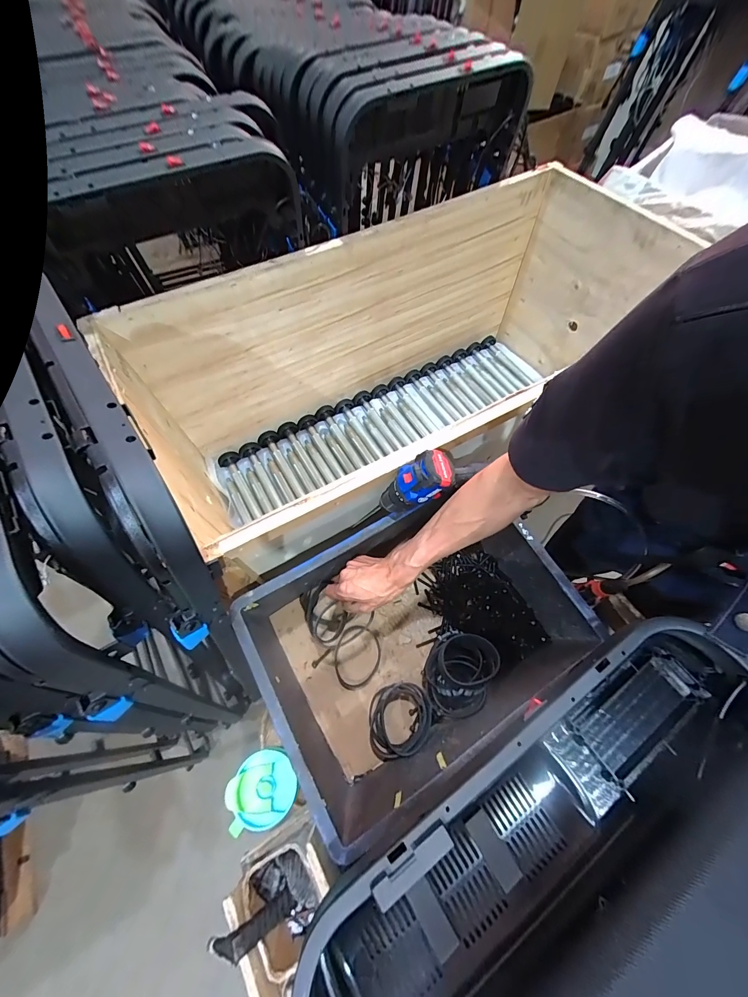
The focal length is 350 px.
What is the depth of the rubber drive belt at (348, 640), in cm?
63.6
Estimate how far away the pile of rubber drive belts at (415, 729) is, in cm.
58.7
